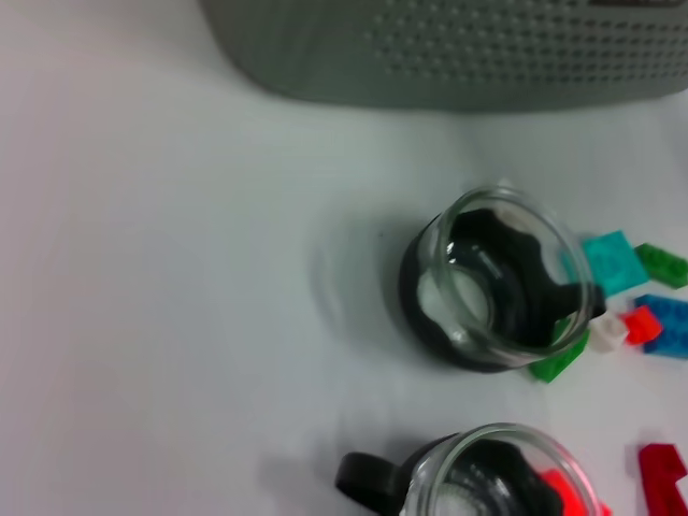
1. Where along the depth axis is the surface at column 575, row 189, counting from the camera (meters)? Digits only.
0.369
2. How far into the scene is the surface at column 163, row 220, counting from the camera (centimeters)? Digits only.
26.5
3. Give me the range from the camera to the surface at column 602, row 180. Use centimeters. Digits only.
38.1
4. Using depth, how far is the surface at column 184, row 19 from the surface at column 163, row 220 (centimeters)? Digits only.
10.6
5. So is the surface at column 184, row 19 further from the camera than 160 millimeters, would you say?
Yes
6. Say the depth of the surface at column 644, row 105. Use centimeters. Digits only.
42.6
